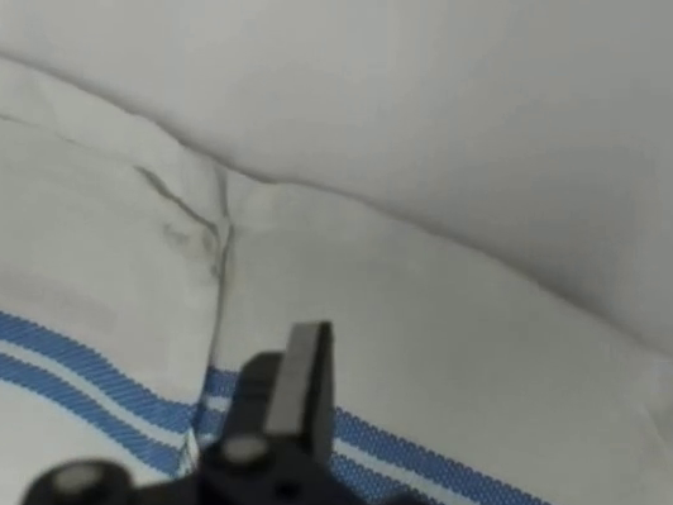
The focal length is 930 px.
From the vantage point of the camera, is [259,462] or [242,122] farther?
[242,122]

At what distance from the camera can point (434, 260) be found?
24.1 cm

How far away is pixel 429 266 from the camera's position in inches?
9.53

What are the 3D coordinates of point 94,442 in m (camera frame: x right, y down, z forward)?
(-0.076, 0.060, 0.298)

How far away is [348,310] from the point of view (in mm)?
254

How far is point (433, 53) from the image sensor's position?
0.736ft

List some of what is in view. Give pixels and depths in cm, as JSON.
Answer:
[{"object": "cloth", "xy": [15, 187], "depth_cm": 27.6}]

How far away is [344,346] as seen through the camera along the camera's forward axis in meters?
0.258

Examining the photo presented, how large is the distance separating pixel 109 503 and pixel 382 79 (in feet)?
0.488

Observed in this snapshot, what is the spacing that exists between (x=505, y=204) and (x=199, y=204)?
8.4cm

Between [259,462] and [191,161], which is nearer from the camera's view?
[259,462]

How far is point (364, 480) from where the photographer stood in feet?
0.885

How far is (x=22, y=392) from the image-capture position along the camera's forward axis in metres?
0.302

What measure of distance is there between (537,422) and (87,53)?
15.6 centimetres

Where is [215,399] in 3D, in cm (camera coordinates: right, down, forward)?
(-3.5, 4.4, 27.9)

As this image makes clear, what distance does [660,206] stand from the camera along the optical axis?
218 mm

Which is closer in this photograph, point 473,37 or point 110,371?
point 473,37
